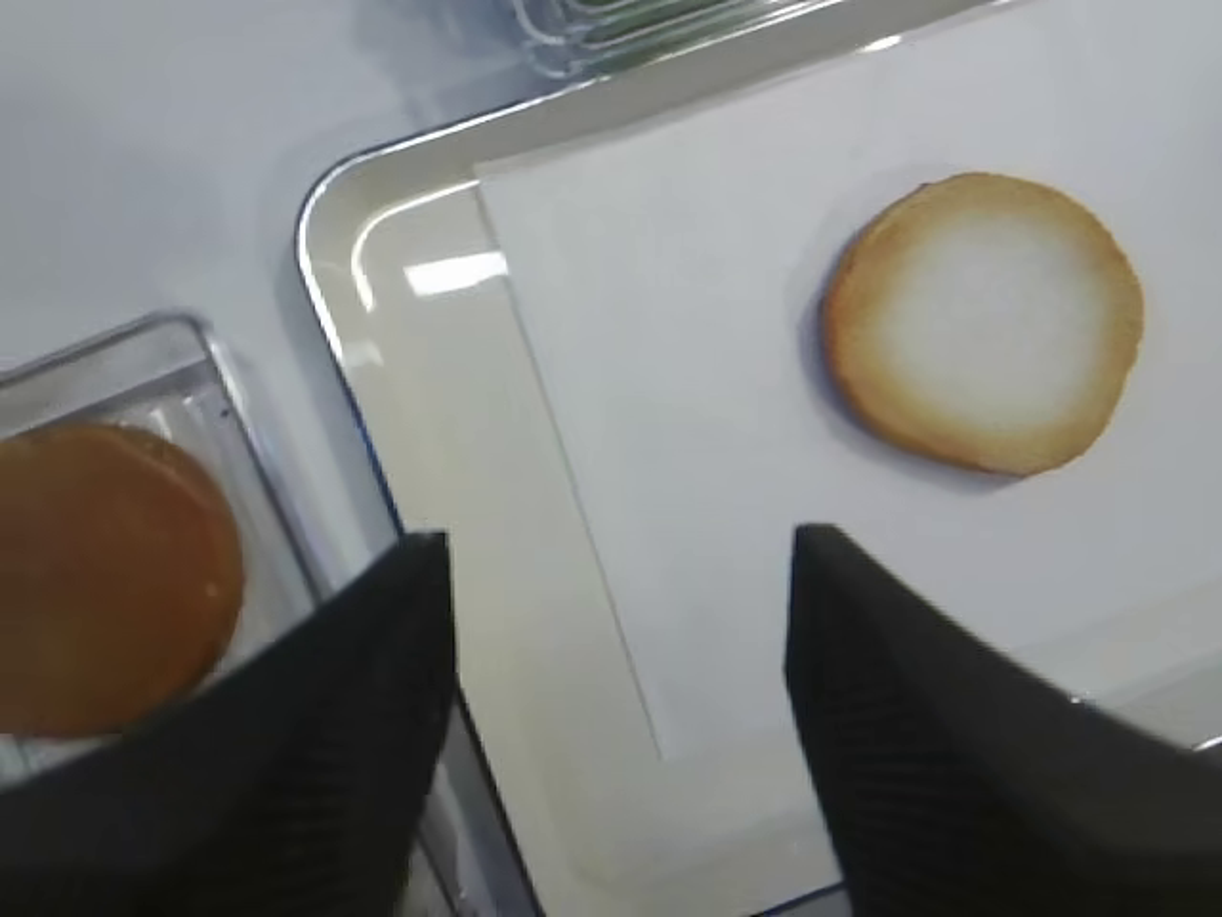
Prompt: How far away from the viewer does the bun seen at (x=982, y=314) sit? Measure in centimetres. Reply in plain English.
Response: The bun seen at (x=982, y=314) appears at a camera distance of 29.3 cm.

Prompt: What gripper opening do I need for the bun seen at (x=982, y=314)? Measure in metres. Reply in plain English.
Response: The bun seen at (x=982, y=314) is approximately 0.096 m in width.

